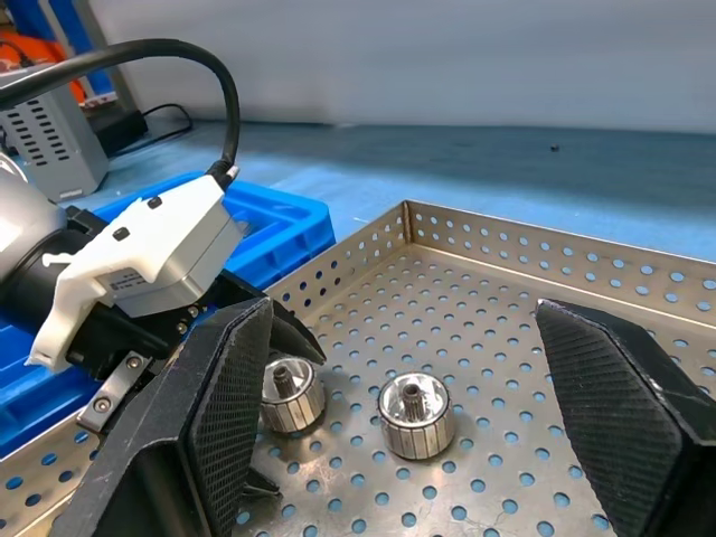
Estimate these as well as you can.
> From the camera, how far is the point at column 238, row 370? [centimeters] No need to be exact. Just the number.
8
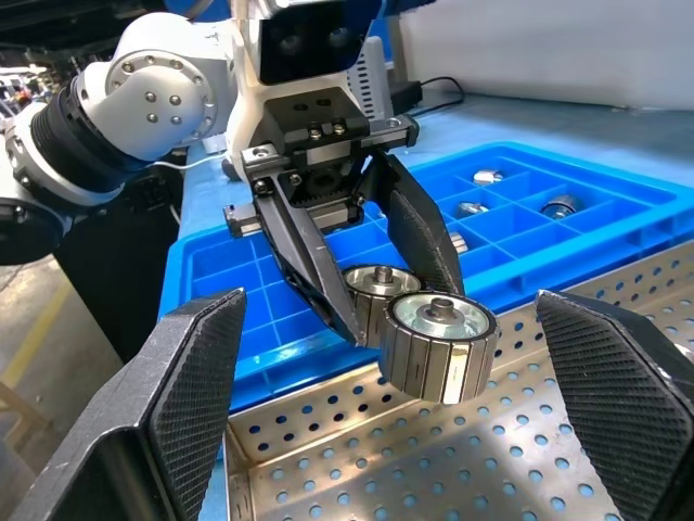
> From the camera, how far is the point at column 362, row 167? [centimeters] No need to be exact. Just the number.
19
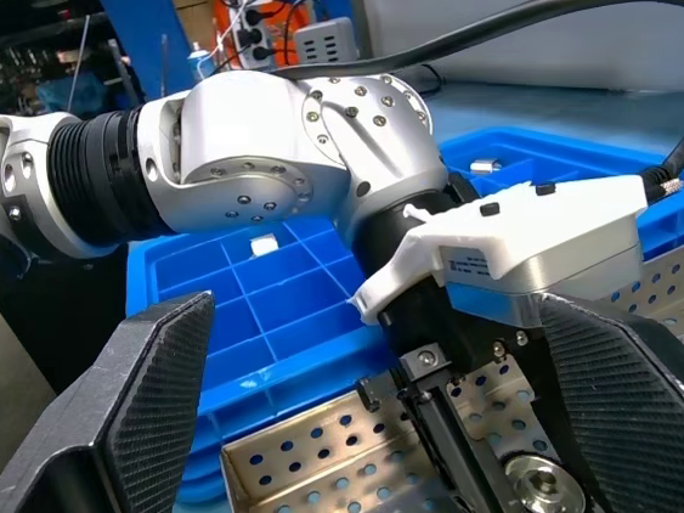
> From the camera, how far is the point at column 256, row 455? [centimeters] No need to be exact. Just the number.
20
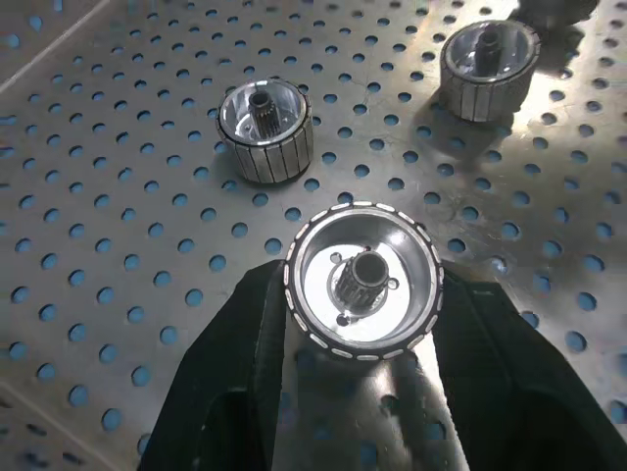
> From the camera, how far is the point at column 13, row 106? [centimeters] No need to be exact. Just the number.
19
